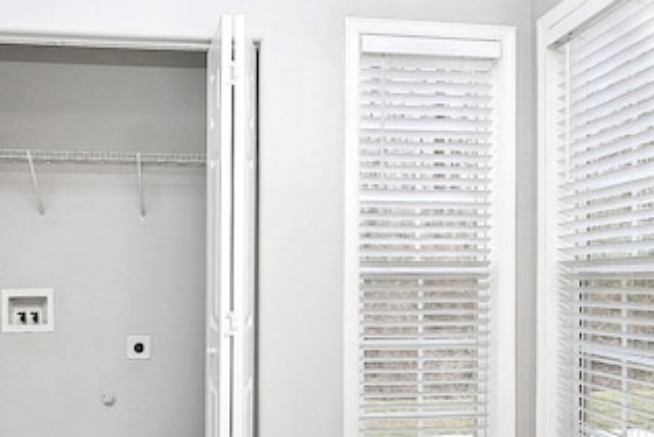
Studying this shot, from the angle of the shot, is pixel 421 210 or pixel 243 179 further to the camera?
pixel 421 210

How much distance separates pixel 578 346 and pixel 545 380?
0.20m

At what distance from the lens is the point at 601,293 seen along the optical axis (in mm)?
2424

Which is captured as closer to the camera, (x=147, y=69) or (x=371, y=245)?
(x=371, y=245)

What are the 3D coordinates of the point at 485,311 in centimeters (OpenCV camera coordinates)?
(63, 38, 279)

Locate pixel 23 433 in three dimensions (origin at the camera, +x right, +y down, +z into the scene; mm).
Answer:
(-1614, 1143, 3464)

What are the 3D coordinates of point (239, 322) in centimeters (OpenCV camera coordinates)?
(-29, 34, 220)

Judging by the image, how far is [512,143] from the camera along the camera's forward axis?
2.82 metres

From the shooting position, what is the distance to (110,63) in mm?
3701

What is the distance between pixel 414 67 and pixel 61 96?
6.50 feet

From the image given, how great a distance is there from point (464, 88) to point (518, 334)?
100cm

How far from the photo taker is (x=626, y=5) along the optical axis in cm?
236

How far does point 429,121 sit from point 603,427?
1.29 m

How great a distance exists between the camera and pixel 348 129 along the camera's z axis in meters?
2.68

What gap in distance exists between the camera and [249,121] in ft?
7.85

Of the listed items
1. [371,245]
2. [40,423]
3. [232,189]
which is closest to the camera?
[232,189]

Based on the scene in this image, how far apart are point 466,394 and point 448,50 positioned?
4.45 ft

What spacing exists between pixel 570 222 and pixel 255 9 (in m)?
1.41

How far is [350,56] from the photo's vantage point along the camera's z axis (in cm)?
270

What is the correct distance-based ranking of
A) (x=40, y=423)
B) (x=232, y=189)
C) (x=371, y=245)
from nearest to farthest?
(x=232, y=189), (x=371, y=245), (x=40, y=423)

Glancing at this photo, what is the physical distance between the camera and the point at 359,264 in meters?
2.67

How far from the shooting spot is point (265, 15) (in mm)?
2664

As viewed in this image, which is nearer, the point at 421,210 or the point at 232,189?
the point at 232,189
